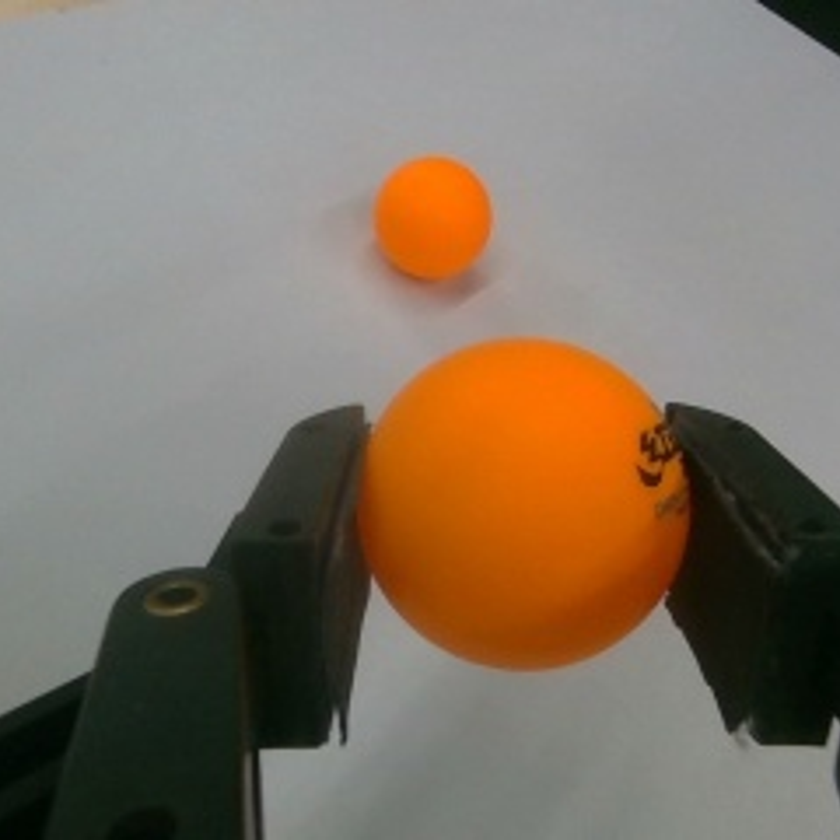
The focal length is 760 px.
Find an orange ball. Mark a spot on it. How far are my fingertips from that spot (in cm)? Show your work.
Where the fingertips would meet: pixel (506, 470), depth: about 11.4 cm
Orange ball: pixel (432, 208), depth: about 24.3 cm
Forward = object depth - fingertip depth = 24.3 - 11.4 = 12.9 cm
Right of the fingertips: about -1.3 cm
Down from the fingertips: about -7.5 cm
Total distance = sqrt(forward^2 + right^2 + down^2) = sqrt(12.9^2 + (-1.3)^2 + (-7.5)^2) = 15.0 cm
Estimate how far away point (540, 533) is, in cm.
6.8
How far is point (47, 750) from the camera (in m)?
0.065
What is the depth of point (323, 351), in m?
0.239
